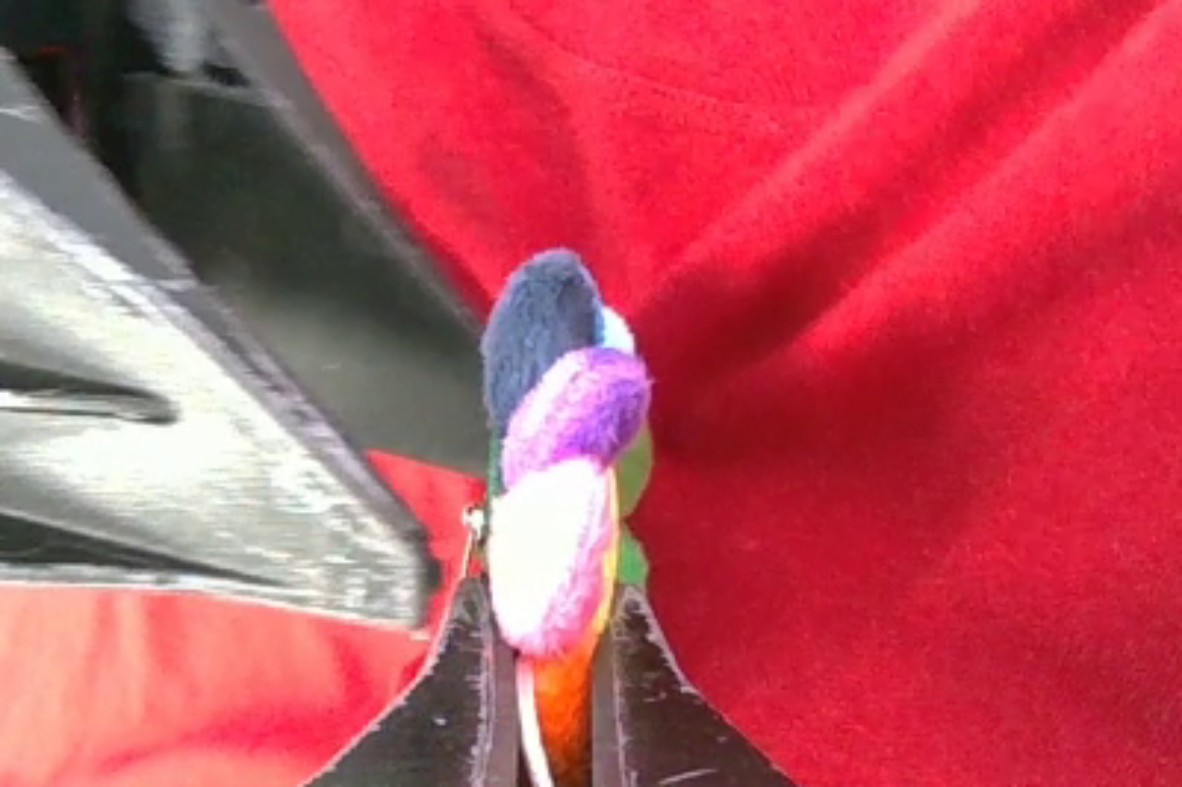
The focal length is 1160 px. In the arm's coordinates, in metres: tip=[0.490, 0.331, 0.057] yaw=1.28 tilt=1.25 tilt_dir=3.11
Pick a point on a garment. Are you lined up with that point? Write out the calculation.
Garment: at (1006, 125)
Going straight down, the gripper lands at: (561, 604)
Offset right in the image ≈ 0.059 m
Offset up in the image ≈ 0.055 m
Image right, in the arm's axes = (cos(yaw), sin(yaw)) = (cos(1.28), sin(1.28)) = (0.287, 0.958)
Image up, in the arm's axes = (-sin(yaw), cos(yaw)) = (-0.958, 0.287)
Move = offset right × image right + offset up × image up = 0.059 × (0.287, 0.958) + 0.055 × (-0.958, 0.287) = (-0.036, 0.072) m
Target = tip + move = (0.490, 0.331) + (-0.036, 0.072) = (0.454, 0.403) m
Distance to move = √((-0.036)² + 0.072²) = 0.080 m
Lined up (within 0.02 m)? 0.080 ≥ 0.02, so no
